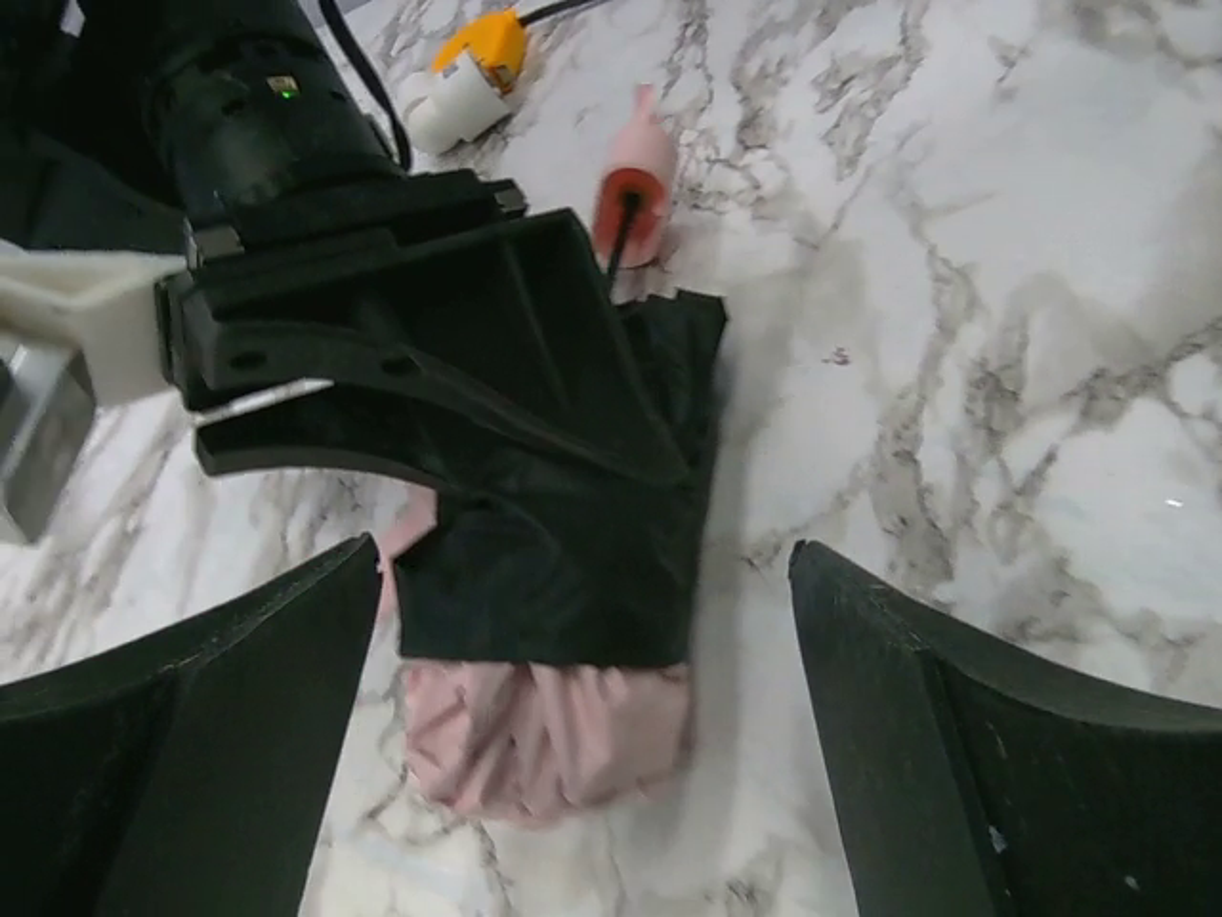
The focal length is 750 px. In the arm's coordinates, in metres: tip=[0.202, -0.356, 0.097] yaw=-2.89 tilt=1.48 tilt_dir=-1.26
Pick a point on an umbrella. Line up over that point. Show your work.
Umbrella: at (558, 574)
Going straight down, the gripper lands at: (694, 641)
Gap right in the image ≈ -0.019 m
Gap up in the image ≈ 0.010 m
Image right, in the arm's axes = (cos(yaw), sin(yaw)) = (cos(-2.89), sin(-2.89)) = (-0.969, -0.249)
Image up, in the arm's axes = (-sin(yaw), cos(yaw)) = (0.249, -0.969)
Move = gap right * image right + gap up * image up = -0.019 * (-0.969, -0.249) + 0.010 * (0.249, -0.969) = (0.021, -0.005) m
Goal = tip + move = (0.202, -0.356) + (0.021, -0.005) = (0.223, -0.361) m
Distance to move = sqrt(0.021^2 + (-0.005)^2) = 0.022 m
Lined up before the move (within 0.02 m)? 0.022 >= 0.02, so no
